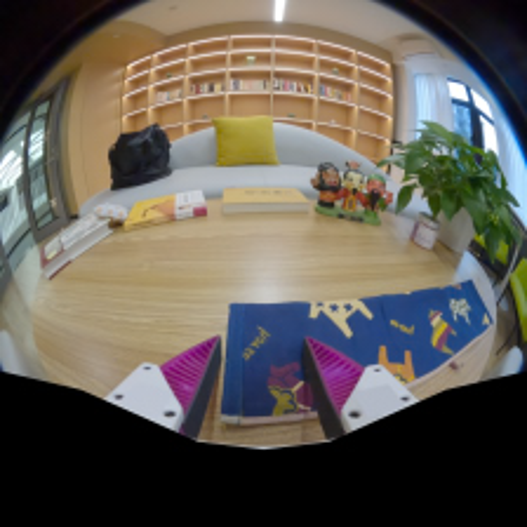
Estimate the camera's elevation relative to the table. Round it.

19 cm

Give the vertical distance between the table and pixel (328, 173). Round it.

10 cm

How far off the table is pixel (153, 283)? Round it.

0 cm

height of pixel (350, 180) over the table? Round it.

9 cm

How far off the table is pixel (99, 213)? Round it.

6 cm

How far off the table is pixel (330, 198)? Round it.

4 cm

